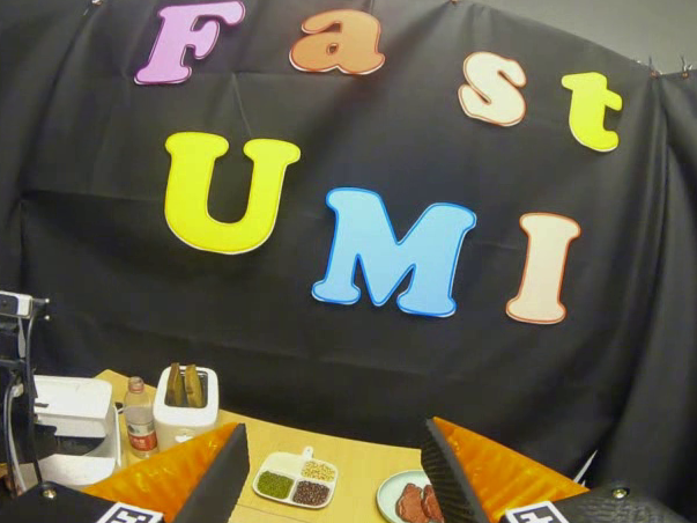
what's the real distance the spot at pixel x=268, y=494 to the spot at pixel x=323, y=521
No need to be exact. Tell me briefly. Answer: It's about 12 centimetres.
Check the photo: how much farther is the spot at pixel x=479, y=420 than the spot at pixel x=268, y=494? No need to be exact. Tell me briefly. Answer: Depth difference is 30 centimetres.
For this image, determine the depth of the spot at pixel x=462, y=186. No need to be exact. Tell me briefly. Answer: The spot at pixel x=462, y=186 sits about 81 centimetres away.
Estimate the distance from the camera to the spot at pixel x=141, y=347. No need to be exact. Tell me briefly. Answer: It's roughly 85 centimetres from the lens.
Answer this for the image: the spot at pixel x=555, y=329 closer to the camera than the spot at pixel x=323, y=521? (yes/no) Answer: No
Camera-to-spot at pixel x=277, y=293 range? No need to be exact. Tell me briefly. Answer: That's 85 centimetres.
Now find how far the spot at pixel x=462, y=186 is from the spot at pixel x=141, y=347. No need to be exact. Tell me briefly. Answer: I'd say 93 centimetres.
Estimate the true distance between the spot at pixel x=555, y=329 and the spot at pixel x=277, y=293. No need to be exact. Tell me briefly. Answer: 70 centimetres or so.
